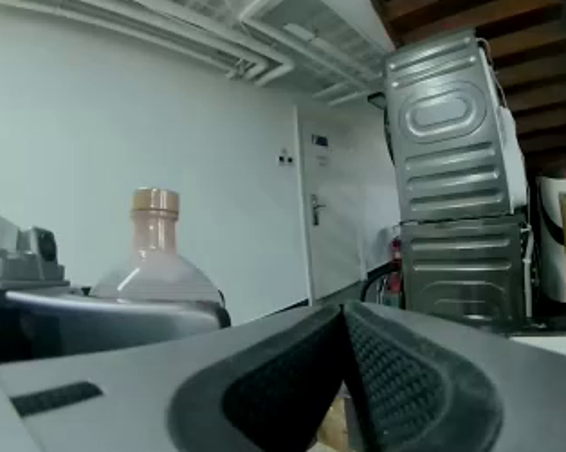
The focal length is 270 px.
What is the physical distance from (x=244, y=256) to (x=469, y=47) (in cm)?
213.4

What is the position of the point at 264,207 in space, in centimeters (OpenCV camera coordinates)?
(-17.1, -15.8, 248.2)

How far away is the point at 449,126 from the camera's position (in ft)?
3.035

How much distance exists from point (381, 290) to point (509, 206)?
127.7 centimetres

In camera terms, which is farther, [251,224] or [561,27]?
[251,224]

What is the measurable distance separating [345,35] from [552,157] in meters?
2.276

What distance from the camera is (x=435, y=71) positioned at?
0.922 m

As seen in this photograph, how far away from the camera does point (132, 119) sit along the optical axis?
175.4 cm

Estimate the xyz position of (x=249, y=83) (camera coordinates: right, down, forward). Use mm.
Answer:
(-358, -1316, 2368)

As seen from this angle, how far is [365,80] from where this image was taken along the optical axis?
100.67 inches

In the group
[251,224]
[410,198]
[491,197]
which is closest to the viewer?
[491,197]

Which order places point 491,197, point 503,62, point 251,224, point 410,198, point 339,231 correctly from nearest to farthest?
point 491,197 < point 410,198 < point 503,62 < point 251,224 < point 339,231

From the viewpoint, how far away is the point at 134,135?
1.770 m

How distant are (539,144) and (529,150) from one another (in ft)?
0.377

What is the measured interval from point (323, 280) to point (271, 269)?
713 millimetres

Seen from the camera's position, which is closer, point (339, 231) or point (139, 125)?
point (139, 125)

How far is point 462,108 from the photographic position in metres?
0.873

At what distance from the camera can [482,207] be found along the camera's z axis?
88.0cm

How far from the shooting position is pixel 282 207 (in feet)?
8.554

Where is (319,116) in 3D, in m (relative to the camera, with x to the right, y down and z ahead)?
(0.404, -1.275, 2.981)

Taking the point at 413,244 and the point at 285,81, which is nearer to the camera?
the point at 413,244

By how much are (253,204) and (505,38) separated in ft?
7.876

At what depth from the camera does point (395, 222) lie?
3970 mm
